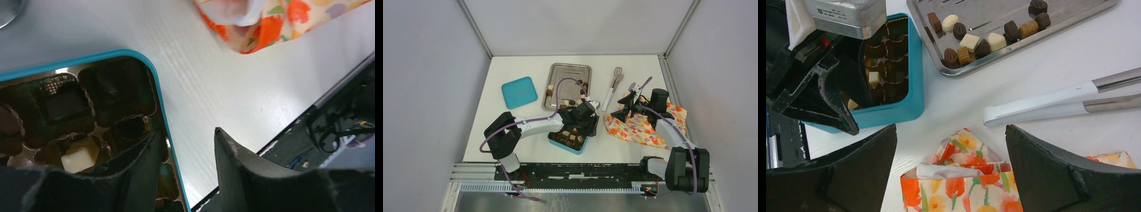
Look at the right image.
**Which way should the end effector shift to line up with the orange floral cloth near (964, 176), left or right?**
right

